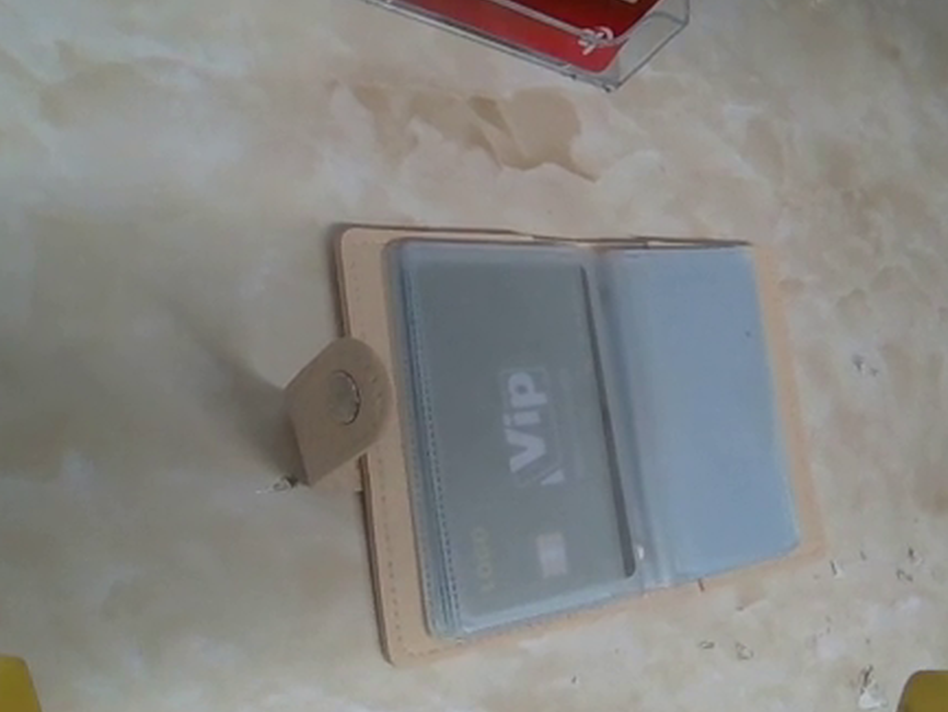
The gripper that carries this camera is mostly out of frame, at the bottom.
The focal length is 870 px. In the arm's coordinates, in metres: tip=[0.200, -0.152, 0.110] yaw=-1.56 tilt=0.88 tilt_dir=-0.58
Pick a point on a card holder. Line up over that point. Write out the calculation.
Card holder: at (362, 277)
Spot straight below the gripper: (192, 656)
Offset right in the image ≈ 0.032 m
Offset up in the image ≈ 0.087 m
Image right, in the arm's axes = (cos(yaw), sin(yaw)) = (cos(-1.56), sin(-1.56)) = (0.011, -1.000)
Image up, in the arm's axes = (-sin(yaw), cos(yaw)) = (1.000, 0.011)
Move = offset right × image right + offset up × image up = 0.032 × (0.011, -1.000) + 0.087 × (1.000, 0.011) = (0.087, -0.031) m
Target = tip + move = (0.200, -0.152) + (0.087, -0.031) = (0.287, -0.183) m
Length of the move = √(0.087² + (-0.031)²) = 0.092 m
Lined up already (within 0.02 m)? 0.092 ≥ 0.02, so no
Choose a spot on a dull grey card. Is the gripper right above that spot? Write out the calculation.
Dull grey card: at (509, 441)
Spot straight below the gripper: (192, 656)
Offset right in the image ≈ 0.072 m
Offset up in the image ≈ 0.050 m
Image right, in the arm's axes = (cos(yaw), sin(yaw)) = (cos(-1.56), sin(-1.56)) = (0.011, -1.000)
Image up, in the arm's axes = (-sin(yaw), cos(yaw)) = (1.000, 0.011)
Move = offset right × image right + offset up × image up = 0.072 × (0.011, -1.000) + 0.050 × (1.000, 0.011) = (0.051, -0.071) m
Target = tip + move = (0.200, -0.152) + (0.051, -0.071) = (0.251, -0.223) m
Length of the move = √(0.051² + (-0.071)²) = 0.087 m
Lined up (within 0.02 m)? 0.087 ≥ 0.02, so no
